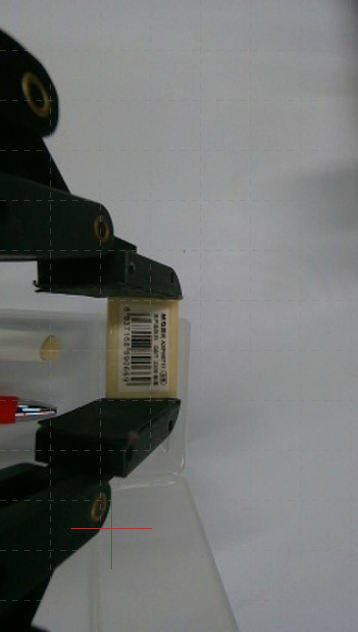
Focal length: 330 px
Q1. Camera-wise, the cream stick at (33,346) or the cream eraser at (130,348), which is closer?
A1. The cream eraser.

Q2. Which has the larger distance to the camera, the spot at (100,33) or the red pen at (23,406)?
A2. The spot at (100,33).

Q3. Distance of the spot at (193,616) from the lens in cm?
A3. 12.6 cm.

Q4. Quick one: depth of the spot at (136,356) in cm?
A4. 8.8 cm.

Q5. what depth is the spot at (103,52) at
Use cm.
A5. 16.4 cm.

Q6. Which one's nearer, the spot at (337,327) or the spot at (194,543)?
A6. The spot at (194,543).

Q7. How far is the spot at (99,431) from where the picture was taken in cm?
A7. 6.7 cm.

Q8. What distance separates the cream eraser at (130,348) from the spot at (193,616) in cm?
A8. 11.6 cm.

